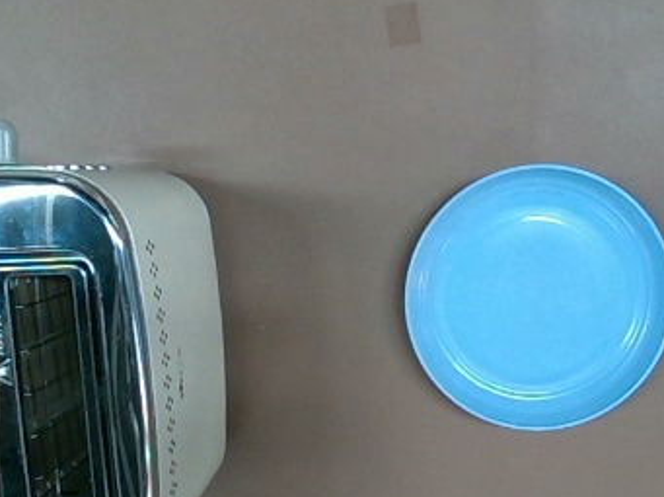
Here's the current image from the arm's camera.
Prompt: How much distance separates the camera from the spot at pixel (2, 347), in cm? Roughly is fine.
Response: Around 42 centimetres.

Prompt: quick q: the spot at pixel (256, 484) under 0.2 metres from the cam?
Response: No

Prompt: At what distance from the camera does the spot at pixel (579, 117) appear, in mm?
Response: Roughly 552 millimetres.

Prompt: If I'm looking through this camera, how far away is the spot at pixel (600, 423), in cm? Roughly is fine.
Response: Depth: 57 centimetres.

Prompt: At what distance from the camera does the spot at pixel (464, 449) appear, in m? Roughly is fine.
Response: I'd estimate 0.59 metres.

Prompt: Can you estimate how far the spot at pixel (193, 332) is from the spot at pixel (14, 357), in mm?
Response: Straight line: 114 millimetres.

